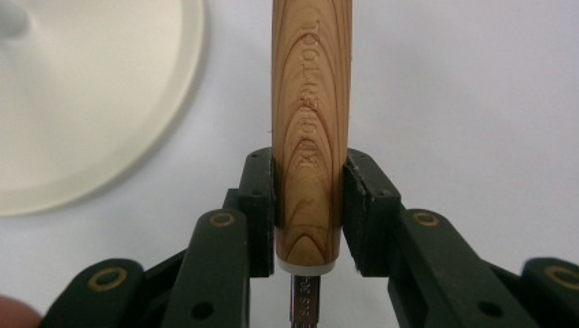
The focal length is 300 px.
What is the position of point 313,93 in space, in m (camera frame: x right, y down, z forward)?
(0.007, -0.020, 0.085)

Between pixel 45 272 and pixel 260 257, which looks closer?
pixel 260 257

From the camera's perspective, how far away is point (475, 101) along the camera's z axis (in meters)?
0.171

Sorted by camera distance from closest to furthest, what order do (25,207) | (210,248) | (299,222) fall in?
(210,248) < (299,222) < (25,207)

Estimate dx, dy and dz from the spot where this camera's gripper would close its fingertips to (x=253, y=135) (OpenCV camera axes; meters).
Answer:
(-0.029, -0.022, 0.055)

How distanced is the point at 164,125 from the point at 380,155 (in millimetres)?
119

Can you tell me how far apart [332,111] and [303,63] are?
16mm

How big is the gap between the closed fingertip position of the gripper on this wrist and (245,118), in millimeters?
73

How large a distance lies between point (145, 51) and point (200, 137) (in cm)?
5.6

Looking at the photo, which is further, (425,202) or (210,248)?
(425,202)

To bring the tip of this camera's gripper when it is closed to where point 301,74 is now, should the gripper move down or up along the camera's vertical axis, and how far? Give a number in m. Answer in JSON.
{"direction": "up", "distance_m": 0.032}

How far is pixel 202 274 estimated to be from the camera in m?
0.055

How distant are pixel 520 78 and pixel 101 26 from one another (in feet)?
0.795

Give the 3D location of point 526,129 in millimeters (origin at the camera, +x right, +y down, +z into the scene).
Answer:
(137, -20, 169)

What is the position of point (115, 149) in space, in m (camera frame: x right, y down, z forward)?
(-0.092, -0.007, 0.156)

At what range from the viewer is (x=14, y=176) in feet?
0.508

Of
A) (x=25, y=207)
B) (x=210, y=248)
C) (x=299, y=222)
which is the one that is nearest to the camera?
(x=210, y=248)

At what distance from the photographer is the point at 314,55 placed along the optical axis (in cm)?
8.3

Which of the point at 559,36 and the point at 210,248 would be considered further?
the point at 559,36

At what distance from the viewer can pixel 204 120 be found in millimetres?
168

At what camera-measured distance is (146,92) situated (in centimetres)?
16.0

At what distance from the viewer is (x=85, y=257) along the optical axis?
0.158m

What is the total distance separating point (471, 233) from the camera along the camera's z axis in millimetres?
161

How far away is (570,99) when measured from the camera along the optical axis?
172 mm

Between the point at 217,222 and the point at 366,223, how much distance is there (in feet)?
0.123

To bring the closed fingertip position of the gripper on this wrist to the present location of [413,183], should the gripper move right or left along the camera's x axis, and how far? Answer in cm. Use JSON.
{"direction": "right", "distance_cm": 6.0}

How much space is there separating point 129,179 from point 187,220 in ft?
0.132
